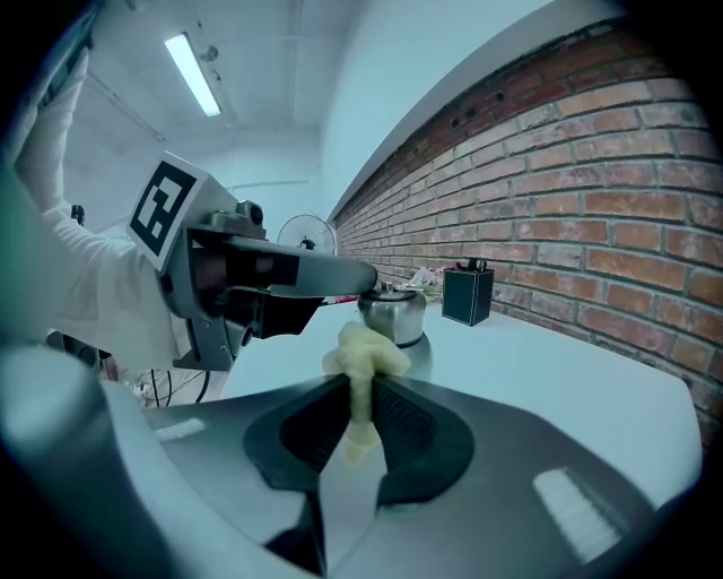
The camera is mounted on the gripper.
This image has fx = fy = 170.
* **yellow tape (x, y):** not in the image
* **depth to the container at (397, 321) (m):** 0.119
